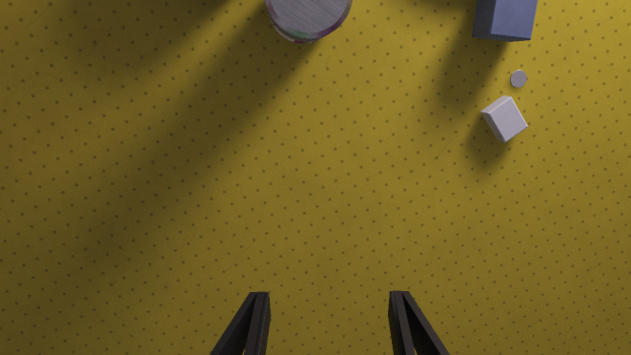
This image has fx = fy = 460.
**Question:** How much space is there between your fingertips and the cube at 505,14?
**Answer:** About 41.4 centimetres.

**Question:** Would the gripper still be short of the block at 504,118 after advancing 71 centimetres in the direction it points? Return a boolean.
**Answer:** False

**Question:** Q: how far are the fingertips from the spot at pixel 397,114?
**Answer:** The fingertips are 40.8 centimetres from the spot at pixel 397,114.

